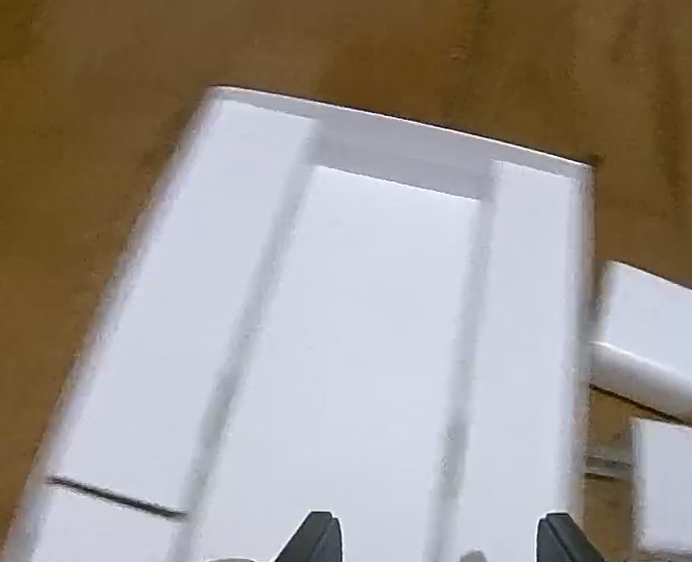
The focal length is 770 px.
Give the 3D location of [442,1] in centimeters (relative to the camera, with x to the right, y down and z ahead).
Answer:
(5.7, -17.8, 46.1)

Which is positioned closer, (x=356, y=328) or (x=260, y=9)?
(x=356, y=328)

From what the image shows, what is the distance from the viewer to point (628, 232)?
1.163 ft

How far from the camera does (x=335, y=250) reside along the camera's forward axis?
32.5 centimetres

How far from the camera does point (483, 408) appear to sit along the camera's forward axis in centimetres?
25.1

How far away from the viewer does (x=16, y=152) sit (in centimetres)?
35.4

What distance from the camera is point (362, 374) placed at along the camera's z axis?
29.0 centimetres

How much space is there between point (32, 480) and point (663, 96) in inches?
15.64

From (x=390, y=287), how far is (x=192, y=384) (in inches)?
3.94

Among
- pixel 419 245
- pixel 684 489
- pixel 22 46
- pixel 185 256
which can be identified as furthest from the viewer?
pixel 22 46

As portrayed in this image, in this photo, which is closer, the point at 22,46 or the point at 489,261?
the point at 489,261

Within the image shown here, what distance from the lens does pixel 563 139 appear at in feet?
1.284

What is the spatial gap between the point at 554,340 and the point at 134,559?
6.38 inches

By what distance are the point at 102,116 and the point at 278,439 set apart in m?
0.201

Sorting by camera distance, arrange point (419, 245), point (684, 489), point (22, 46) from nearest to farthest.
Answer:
point (684, 489) < point (419, 245) < point (22, 46)

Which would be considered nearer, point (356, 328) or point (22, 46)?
point (356, 328)

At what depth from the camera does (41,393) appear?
278 mm

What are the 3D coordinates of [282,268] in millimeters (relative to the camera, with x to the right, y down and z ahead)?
(-26, -6, 317)

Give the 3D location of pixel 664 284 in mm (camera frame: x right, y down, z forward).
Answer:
(130, 0, 295)

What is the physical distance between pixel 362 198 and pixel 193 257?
0.094m

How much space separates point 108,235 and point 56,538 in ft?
0.492

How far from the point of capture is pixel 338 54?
1.364 feet

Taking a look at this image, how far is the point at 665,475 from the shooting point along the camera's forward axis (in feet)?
0.803
